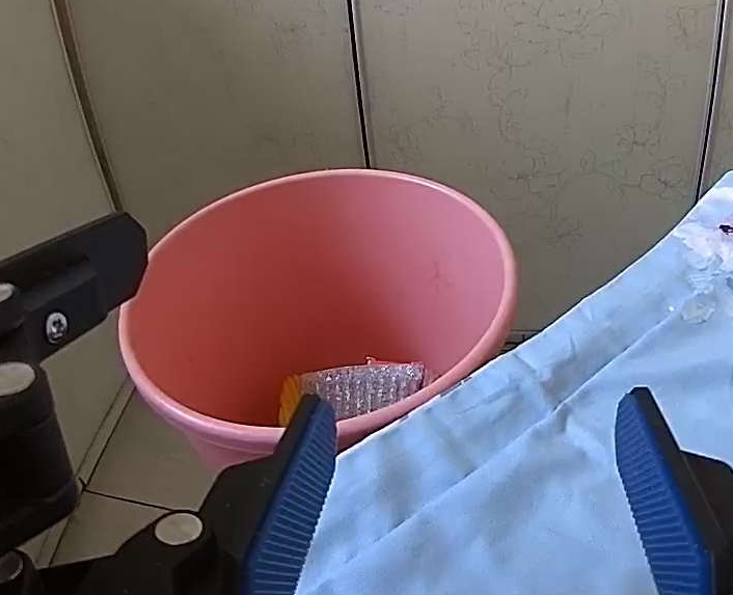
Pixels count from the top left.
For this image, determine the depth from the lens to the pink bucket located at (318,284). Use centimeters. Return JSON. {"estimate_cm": 47.0}
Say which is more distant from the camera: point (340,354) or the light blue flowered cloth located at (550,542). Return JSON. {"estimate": "point (340,354)"}
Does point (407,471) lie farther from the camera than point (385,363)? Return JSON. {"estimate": false}
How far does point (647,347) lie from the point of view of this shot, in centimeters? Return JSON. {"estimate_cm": 28.4}
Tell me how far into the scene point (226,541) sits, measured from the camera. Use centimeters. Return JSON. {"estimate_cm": 8.3}
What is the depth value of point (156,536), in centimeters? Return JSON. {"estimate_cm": 8.3}
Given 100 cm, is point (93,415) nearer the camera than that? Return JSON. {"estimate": true}
